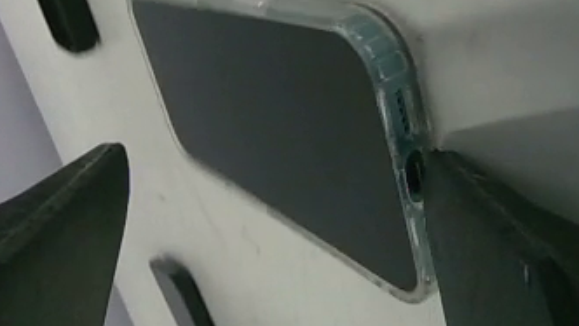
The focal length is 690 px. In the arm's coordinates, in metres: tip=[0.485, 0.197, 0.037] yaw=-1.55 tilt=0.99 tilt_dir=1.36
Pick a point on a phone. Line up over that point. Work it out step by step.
Phone: pixel (288, 88)
Where the gripper would land: (353, 126)
Gap right in the picture ≈ -0.026 m
Gap up in the picture ≈ -0.007 m (measured in the arm's xy plane; from this camera angle, the point appears above the landing spot)
Picture right, in the arm's axes = (cos(yaw), sin(yaw)) = (cos(-1.55), sin(-1.55)) = (0.021, -1.000)
Picture up, in the arm's axes = (-sin(yaw), cos(yaw)) = (1.000, 0.021)
Move = gap right * picture right + gap up * picture up = -0.026 * (0.021, -1.000) + (-0.007) * (1.000, 0.021) = (-0.008, 0.026) m
Target = tip + move = (0.485, 0.197) + (-0.008, 0.026) = (0.477, 0.223) m
Distance to move = sqrt((-0.008)^2 + 0.026^2) = 0.027 m
Lined up before moving (within 0.02 m)? 0.027 >= 0.02, so no
